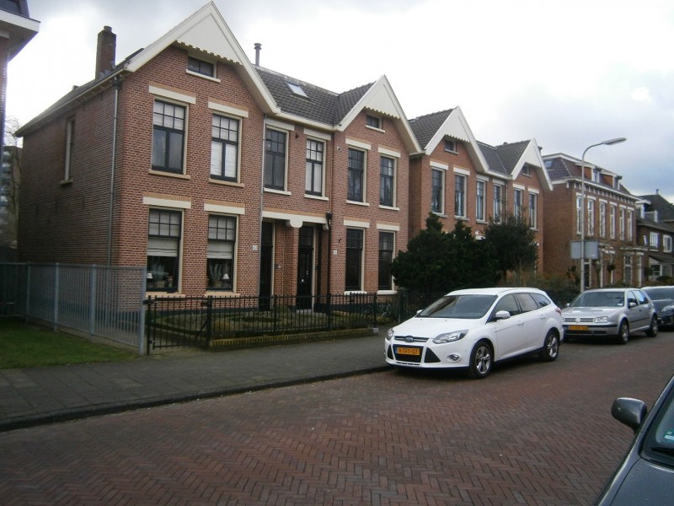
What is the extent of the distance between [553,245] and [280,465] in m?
35.8

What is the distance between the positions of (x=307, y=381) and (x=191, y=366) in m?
2.35

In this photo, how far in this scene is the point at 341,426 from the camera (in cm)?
679

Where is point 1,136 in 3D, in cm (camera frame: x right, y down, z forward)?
(-817, -284, 1316)

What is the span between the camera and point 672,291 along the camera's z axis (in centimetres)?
2150

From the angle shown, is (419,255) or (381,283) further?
(381,283)

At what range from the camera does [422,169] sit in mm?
25250

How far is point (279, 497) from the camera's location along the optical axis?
15.0 feet

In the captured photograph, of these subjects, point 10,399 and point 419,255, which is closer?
point 10,399

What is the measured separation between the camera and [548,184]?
33.8 meters

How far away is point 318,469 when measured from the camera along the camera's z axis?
17.2ft

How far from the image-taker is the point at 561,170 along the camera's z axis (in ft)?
125

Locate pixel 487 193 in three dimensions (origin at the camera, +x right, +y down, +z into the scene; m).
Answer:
(8.19, -3.23, 29.45)

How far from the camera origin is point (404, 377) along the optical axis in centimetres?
1031

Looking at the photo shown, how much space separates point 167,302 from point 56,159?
10.2 meters

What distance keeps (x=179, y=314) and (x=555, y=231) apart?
30.8 meters

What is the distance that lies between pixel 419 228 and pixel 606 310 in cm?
1041

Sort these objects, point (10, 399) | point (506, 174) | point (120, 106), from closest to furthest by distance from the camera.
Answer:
1. point (10, 399)
2. point (120, 106)
3. point (506, 174)

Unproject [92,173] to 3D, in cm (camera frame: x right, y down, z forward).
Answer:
(-783, -255, 1731)

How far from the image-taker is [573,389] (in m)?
9.20

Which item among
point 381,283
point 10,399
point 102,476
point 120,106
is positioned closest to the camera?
point 102,476

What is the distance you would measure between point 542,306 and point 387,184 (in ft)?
42.2

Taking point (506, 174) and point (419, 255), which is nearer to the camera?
point (419, 255)
